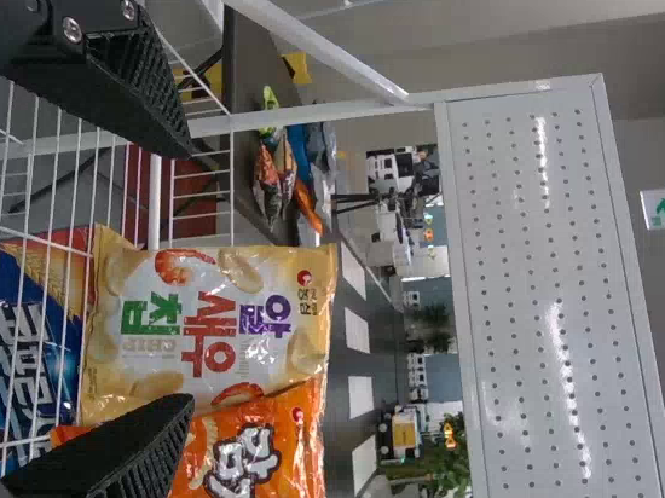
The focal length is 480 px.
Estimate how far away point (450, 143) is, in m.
0.53
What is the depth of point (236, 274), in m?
0.47
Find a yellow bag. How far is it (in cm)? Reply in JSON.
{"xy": [208, 319], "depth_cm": 45.5}
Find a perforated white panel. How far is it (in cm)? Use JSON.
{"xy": [557, 326], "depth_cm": 47.9}
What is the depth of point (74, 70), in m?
0.10
